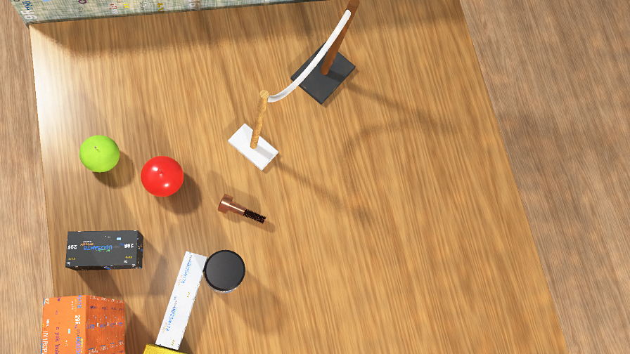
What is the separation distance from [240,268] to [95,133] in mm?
429

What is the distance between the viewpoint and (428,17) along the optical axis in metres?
1.27

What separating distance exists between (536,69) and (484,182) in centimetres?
119.2

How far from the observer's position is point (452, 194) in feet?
3.80

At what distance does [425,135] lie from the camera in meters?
1.19

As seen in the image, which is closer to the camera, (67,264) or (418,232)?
(67,264)

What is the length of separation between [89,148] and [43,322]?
39.7cm

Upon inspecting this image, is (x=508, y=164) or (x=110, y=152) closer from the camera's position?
(x=110, y=152)

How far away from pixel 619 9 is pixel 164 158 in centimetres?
226.1

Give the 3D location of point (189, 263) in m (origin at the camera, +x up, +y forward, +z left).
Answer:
(-0.166, 0.977, 0.242)

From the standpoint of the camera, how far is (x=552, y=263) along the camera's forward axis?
1.92 metres

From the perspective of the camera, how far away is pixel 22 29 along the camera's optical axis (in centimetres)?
177.7

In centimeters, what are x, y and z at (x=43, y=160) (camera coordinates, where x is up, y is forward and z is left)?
(3.3, 101.2, 54.3)

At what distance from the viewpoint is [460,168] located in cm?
117.9

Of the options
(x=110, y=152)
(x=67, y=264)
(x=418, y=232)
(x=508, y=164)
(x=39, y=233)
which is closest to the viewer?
(x=67, y=264)

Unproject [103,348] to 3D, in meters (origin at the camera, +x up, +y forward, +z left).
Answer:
(-0.262, 0.771, 0.323)

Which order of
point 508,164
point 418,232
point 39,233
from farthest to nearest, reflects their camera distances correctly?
1. point 39,233
2. point 508,164
3. point 418,232

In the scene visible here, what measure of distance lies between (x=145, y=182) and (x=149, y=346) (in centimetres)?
30.5

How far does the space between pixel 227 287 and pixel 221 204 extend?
0.18m

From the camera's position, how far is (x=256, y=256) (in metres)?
1.04

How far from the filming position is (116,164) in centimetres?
100.8

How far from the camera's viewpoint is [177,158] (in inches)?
41.87

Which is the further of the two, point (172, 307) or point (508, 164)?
point (508, 164)
